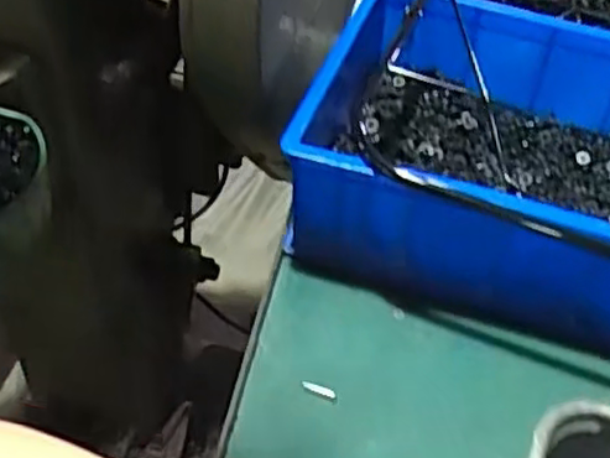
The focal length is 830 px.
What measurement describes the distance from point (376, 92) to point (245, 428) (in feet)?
1.245

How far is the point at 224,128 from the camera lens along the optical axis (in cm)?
90.6

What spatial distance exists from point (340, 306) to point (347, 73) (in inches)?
9.91

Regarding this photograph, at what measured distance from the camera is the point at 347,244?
0.760 meters

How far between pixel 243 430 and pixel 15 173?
11.02 inches

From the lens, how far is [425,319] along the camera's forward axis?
760mm

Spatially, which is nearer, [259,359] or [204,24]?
[259,359]

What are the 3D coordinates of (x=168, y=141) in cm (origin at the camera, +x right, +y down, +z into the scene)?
(-16.7, -10.8, 103.0)

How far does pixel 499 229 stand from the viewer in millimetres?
673

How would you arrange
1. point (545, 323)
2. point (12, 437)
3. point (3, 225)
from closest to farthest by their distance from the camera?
point (12, 437) < point (3, 225) < point (545, 323)

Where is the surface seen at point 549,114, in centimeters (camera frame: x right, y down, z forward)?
(26.9, -12.5, 89.1)

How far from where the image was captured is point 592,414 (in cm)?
55.4

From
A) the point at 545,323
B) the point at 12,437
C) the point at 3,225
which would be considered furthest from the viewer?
the point at 545,323

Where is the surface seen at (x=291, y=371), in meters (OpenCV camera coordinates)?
(-0.011, 0.121, 0.714)

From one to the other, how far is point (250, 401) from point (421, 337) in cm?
16.2

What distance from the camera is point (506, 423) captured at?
68.5 centimetres

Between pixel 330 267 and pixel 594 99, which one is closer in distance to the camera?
pixel 330 267

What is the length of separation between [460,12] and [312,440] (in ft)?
1.524

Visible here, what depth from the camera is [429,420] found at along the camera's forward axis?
2.250 ft

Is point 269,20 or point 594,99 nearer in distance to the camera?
point 269,20

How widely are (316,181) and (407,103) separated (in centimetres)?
21.2

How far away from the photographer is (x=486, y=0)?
0.844 metres

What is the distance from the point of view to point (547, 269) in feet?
2.259
